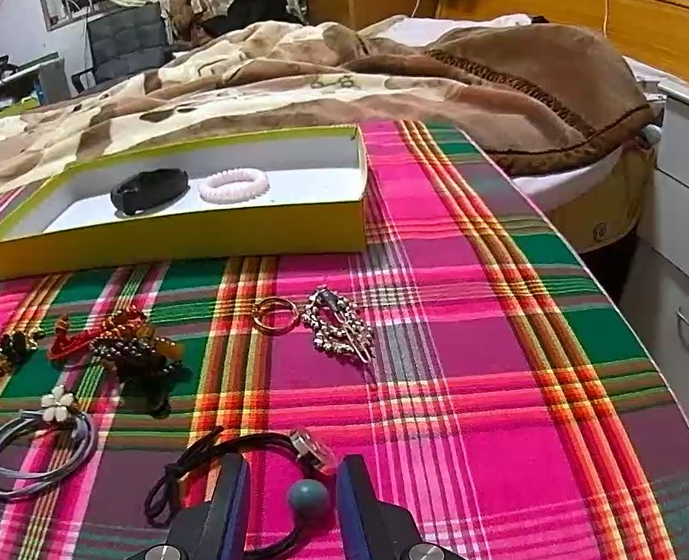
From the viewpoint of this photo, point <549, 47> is 0.752m away.
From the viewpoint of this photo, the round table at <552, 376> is 0.180m away.
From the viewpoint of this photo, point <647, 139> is 0.681m away.
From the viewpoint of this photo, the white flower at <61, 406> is 0.157m away.
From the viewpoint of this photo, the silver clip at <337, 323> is 0.211m away.
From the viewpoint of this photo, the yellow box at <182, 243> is 0.261m away.
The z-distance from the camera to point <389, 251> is 0.264m.
